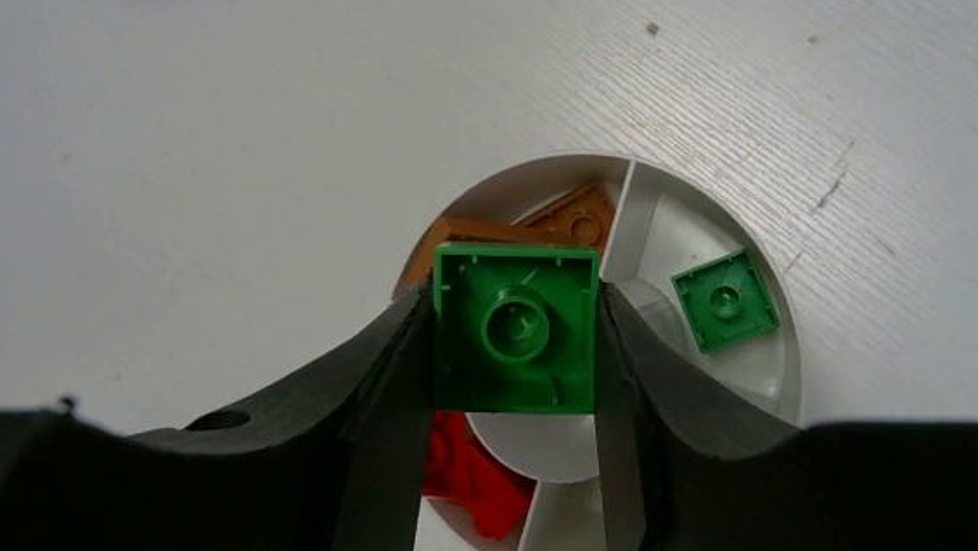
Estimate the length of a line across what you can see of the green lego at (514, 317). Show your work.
Real size ≈ 3.2 cm
Opposite edges: (511, 411), (517, 246)
Size in the image = √((517 - 511)² + (411 - 246)²) = 165 px
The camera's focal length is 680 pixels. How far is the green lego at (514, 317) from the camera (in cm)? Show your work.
Distance from the camera = focal length · real size / size in the image = 680 · 3.2 / 165 = 13.2 cm
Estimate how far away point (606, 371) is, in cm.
11.1
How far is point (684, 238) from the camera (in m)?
0.266
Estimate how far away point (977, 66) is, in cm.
28.4
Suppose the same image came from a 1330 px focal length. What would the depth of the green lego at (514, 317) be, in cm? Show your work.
Distance from the camera = focal length · real size / size in the image = 1330 · 3.2 / 165 = 25.8 cm
